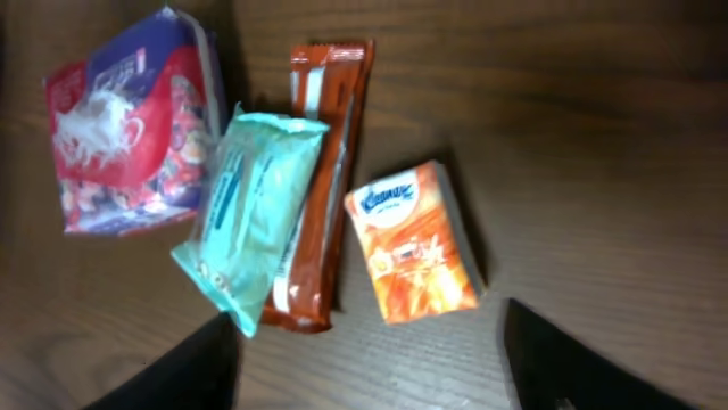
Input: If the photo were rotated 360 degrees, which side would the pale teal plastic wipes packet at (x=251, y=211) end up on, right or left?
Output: left
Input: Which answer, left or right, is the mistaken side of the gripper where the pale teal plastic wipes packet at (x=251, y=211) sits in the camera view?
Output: right
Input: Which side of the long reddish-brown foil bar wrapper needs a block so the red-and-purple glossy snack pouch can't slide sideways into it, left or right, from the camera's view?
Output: left
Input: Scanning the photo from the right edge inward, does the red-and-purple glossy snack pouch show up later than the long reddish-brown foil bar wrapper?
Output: yes
